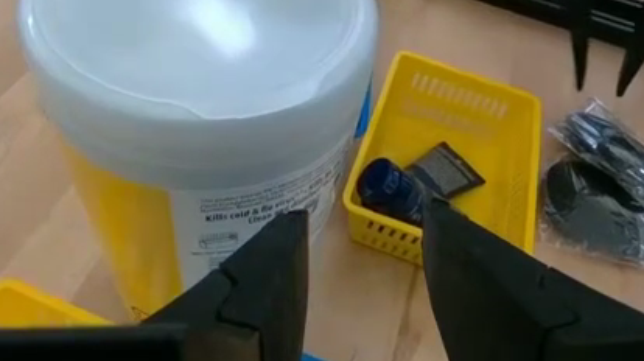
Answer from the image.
Lining up with the white cap seen at (198, 11) — what's the left/right and up/down move for the gripper in cm? Round it. Say it as you would aloud.
left: four centimetres, up: four centimetres
Estimate how far the yellow basket seen at (444, 105) sits to the left or right of the gripper tips. Report lengths in cm. Round it. Say it as you would aloud.
right: nine centimetres
How far does the TCP still need to travel forward to reach the level of the yellow basket seen at (444, 105) in cm? Round it. Say it as you would aloud.
twenty-eight centimetres
Given the gripper's current pointing direction, how far ahead of the fingertips is the white cap seen at (198, 11) in cm? Round it. Say it as you would aloud.
five centimetres
